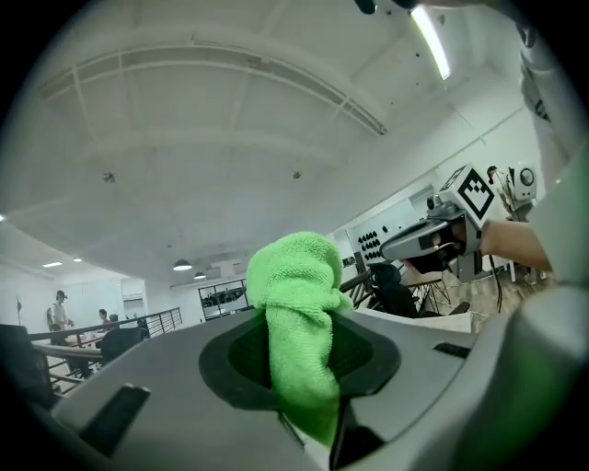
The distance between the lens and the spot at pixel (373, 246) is 4.7 m.
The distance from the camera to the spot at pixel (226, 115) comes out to 1.6 m.
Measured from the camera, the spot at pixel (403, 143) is 2.0 m away.
